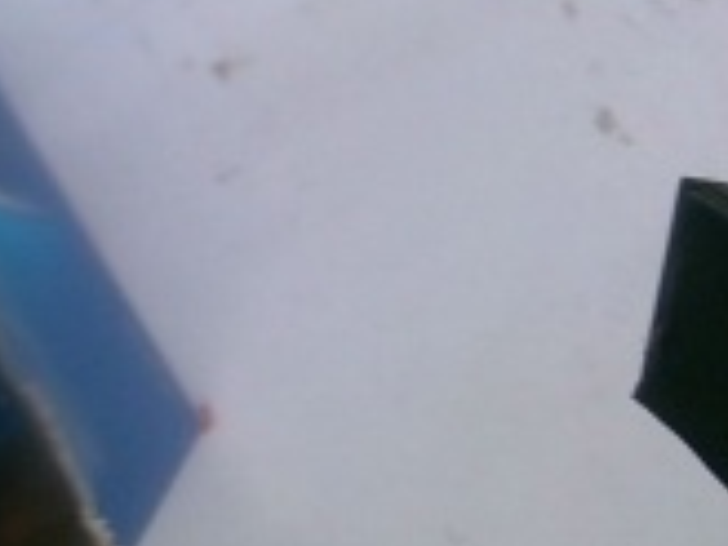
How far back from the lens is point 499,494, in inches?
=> 15.2 inches.
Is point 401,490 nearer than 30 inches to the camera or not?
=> yes
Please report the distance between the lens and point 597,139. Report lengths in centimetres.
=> Close to 38.1 centimetres.
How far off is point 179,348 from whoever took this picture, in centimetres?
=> 37.2 centimetres, roughly.
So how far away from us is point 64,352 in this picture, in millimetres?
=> Roughly 249 millimetres from the viewpoint.
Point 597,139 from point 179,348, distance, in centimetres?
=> My estimate is 17.5 centimetres.
